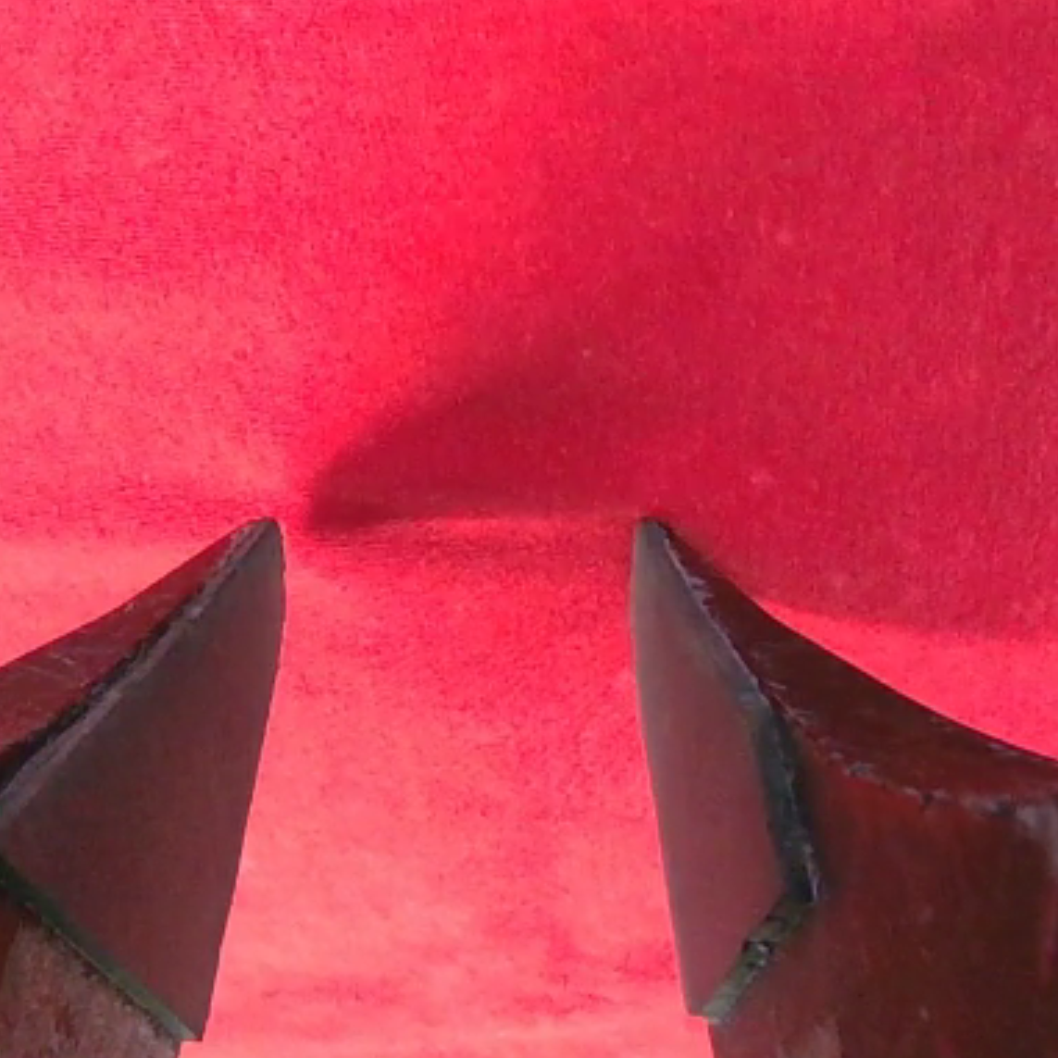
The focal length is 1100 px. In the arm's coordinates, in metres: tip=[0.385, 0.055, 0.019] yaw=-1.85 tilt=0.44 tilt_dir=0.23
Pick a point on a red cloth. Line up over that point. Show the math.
Red cloth: at (454, 165)
Spot straight below the gripper: (457, 536)
Gap right in the picture ≈ 0.001 m
Gap up in the picture ≈ 0.052 m
Picture right, in the arm's axes = (cos(yaw), sin(yaw)) = (cos(-1.85), sin(-1.85)) = (-0.276, -0.961)
Picture up, in the arm's axes = (-sin(yaw), cos(yaw)) = (0.961, -0.276)
Move = gap right * picture right + gap up * picture up = 0.001 * (-0.276, -0.961) + 0.052 * (0.961, -0.276) = (0.050, -0.015) m
Target = tip + move = (0.385, 0.055) + (0.050, -0.015) = (0.435, 0.040) m
Distance to move = sqrt(0.050^2 + (-0.015)^2) = 0.052 m
Lined up already (within 0.02 m)? 0.052 >= 0.02, so no
